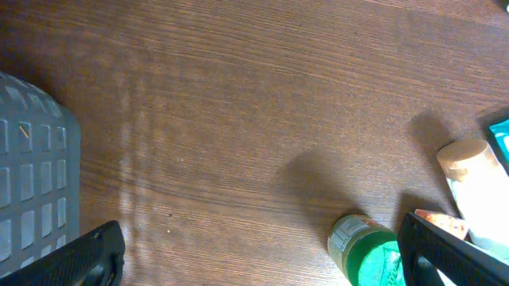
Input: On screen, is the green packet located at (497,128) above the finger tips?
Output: Yes.
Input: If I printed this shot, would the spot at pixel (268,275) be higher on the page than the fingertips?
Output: No.
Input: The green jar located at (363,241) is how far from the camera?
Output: From the viewpoint of this photo, the green jar located at (363,241) is 238 millimeters away.
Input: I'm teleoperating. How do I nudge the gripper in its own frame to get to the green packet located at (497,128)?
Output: In the gripper's frame, the offset from the fingertips to the green packet located at (497,128) is 287 millimeters right, 45 millimeters down and 210 millimeters forward.
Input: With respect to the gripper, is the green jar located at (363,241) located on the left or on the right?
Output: Relative to my fingers, the green jar located at (363,241) is on my right.
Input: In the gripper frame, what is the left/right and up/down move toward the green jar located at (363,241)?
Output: In the gripper frame, pointing the fingers straight at the green jar located at (363,241) calls for a shift of 100 millimeters right and 114 millimeters down.
